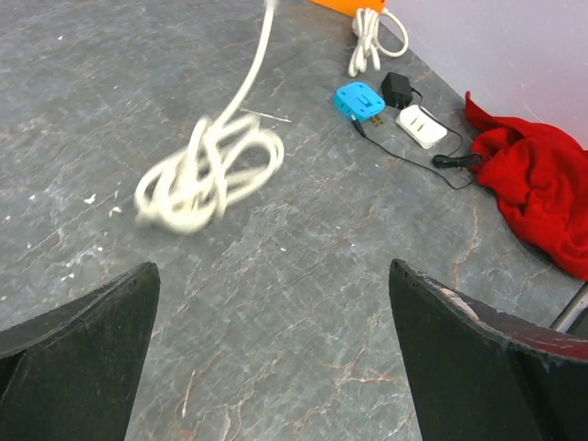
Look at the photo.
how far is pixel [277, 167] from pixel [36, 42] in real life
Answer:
30.6 cm
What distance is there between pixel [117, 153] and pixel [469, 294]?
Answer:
39.9 cm
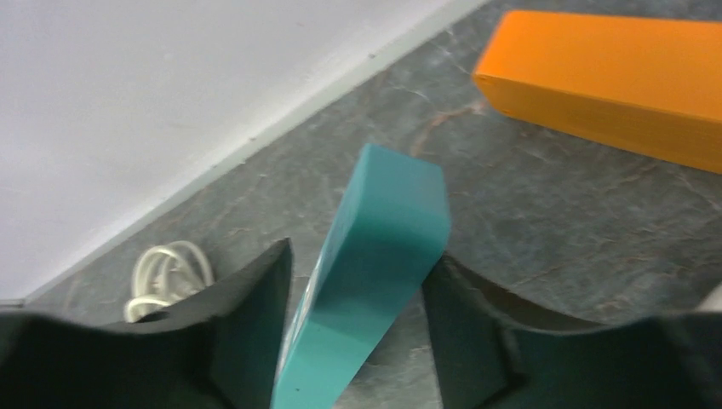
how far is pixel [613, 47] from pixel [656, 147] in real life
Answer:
4.8 cm
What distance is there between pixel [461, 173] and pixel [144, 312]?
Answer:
27.6 cm
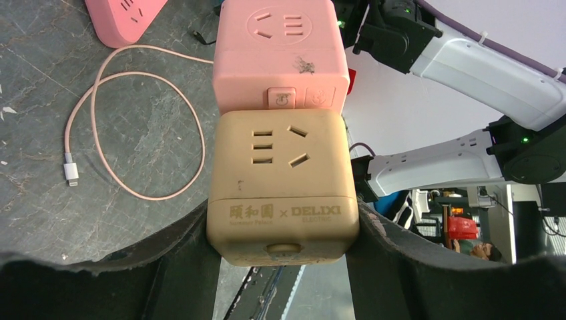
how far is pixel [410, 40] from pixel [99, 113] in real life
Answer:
34.0 cm
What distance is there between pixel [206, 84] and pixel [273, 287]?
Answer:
34.2 cm
